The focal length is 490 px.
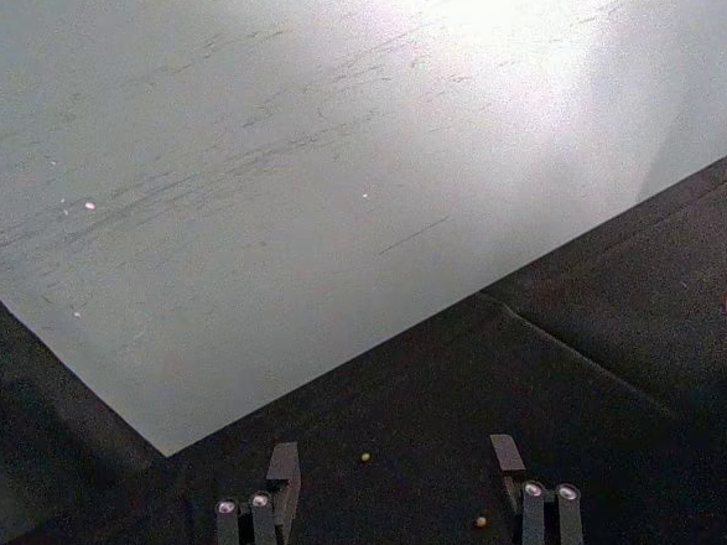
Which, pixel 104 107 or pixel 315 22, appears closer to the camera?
pixel 104 107

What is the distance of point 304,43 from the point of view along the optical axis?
0.619 m

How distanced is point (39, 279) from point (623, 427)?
2.148 ft

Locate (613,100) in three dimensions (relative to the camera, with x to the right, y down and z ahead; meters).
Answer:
(0.415, -0.285, 0.790)

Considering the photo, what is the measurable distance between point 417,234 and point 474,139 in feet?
0.551

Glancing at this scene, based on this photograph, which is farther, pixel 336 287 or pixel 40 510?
pixel 336 287

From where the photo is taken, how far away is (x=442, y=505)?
27.8cm

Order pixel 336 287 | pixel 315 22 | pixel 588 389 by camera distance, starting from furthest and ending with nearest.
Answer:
pixel 336 287, pixel 315 22, pixel 588 389

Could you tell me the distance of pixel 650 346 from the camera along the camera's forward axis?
1.070ft

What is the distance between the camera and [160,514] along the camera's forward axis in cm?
35.5

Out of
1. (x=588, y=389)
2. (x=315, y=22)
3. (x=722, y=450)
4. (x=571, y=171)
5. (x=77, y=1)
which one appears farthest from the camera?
(x=571, y=171)

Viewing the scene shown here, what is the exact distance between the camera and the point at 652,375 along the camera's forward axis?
30.6 cm

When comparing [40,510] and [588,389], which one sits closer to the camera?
[588,389]

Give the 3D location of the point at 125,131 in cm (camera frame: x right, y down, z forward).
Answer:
(-28.8, -17.1, 59.2)

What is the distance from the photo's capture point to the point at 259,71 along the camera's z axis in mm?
614

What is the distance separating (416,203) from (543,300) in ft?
1.196

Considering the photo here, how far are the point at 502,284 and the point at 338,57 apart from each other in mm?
386

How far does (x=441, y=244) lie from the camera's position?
774 millimetres

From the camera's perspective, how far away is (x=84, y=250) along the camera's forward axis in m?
0.619

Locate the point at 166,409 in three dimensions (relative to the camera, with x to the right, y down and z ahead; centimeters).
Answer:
(-28.9, 20.1, 72.4)

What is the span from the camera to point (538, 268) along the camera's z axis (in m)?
0.444

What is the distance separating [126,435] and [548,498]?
59.7 cm

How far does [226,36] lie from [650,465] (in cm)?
60.7
